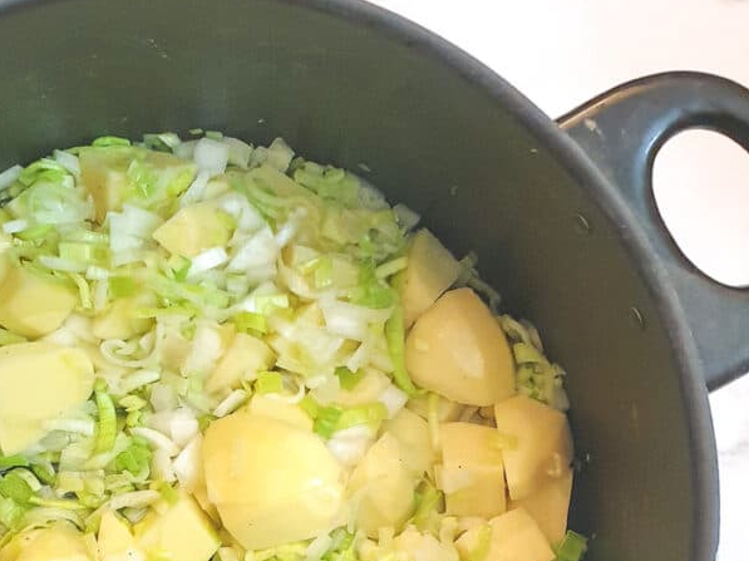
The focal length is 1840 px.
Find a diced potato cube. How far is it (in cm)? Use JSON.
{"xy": [271, 480], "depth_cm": 44.9}
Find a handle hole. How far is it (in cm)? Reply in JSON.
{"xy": [719, 206], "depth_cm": 48.0}
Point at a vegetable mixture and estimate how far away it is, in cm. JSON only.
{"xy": [186, 526], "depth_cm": 46.1}
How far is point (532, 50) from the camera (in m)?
0.482
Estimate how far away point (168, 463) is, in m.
0.469
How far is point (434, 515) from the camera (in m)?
0.465
